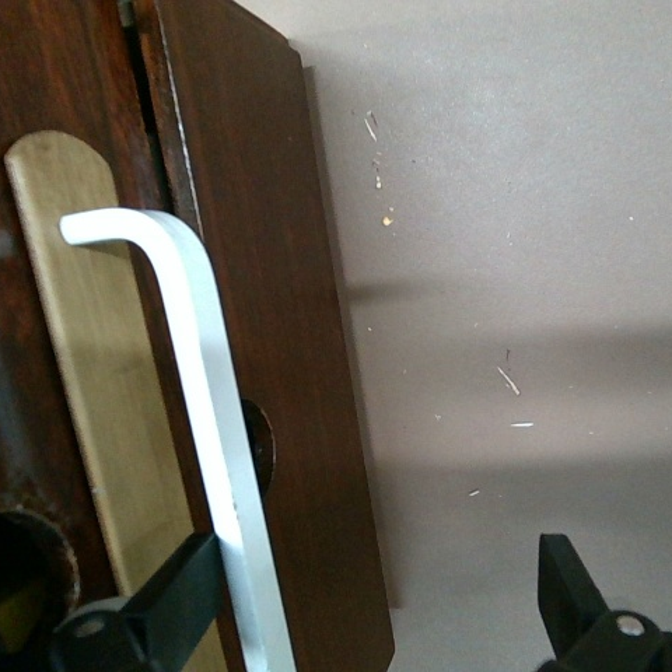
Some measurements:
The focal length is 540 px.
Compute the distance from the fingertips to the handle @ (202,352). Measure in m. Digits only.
0.080
